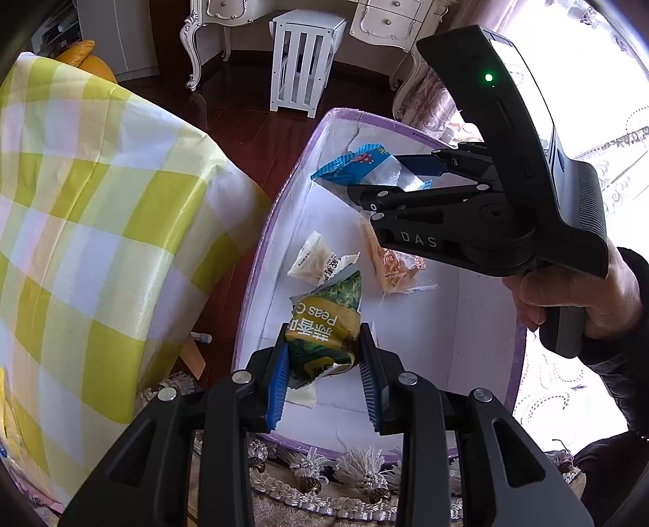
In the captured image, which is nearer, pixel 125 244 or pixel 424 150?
pixel 125 244

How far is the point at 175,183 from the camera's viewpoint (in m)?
0.143

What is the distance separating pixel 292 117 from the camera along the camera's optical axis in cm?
102.5

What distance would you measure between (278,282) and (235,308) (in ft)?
1.607

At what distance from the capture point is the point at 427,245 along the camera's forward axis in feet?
0.362

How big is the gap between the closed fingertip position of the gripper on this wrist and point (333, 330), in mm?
27

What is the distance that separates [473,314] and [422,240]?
0.748 feet

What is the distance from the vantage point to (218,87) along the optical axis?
1.051 m

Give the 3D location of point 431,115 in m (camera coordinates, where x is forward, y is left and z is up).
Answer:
(0.864, -0.459, 0.671)

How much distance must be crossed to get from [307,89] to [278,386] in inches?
45.94

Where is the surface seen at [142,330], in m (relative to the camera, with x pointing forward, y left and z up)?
(0.114, 0.106, -0.036)

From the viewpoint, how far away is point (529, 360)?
6.94 inches

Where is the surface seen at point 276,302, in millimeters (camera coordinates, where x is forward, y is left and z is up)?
(264, 53, -35)

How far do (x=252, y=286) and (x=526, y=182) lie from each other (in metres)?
0.157

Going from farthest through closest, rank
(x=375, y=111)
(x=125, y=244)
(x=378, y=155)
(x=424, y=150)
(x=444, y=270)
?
(x=375, y=111) → (x=444, y=270) → (x=424, y=150) → (x=378, y=155) → (x=125, y=244)

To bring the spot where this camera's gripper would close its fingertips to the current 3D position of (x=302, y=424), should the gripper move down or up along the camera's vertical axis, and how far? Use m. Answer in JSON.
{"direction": "down", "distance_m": 0.093}

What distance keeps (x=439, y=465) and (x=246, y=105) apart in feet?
4.517

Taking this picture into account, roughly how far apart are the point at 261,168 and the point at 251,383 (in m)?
0.958

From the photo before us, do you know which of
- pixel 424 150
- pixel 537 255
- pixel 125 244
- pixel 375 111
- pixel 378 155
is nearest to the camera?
pixel 537 255

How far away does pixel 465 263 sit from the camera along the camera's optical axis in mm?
98

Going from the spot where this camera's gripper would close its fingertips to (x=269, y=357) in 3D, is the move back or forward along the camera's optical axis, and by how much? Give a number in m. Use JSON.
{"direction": "back", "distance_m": 0.041}

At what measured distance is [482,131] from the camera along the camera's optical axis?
0.222ft

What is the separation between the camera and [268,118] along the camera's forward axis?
3.284 feet

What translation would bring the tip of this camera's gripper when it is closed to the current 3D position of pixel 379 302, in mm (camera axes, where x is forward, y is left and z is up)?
(156, -63, -4)

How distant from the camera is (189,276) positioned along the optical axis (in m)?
0.186

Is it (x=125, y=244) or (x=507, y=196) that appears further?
(x=125, y=244)

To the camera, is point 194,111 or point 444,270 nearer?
point 444,270
